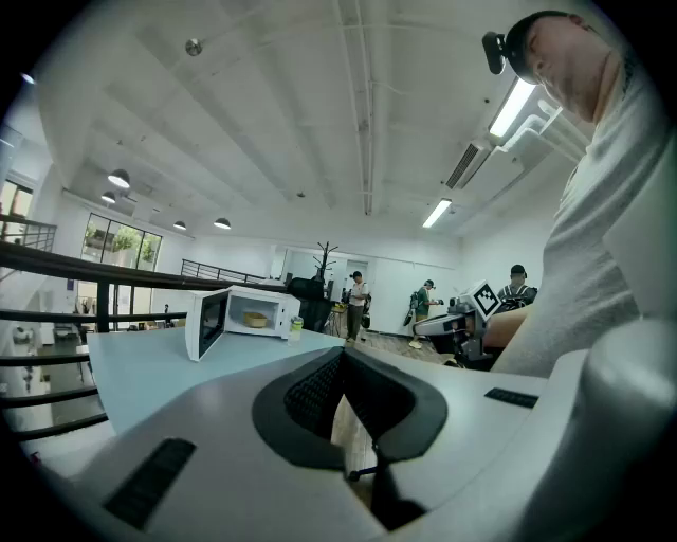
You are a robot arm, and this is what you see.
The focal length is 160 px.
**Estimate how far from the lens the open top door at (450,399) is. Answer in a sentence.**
I'd need a view that shows the open top door, and this one doesn't.

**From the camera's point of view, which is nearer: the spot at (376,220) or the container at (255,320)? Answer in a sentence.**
The container at (255,320) is nearer the lens.

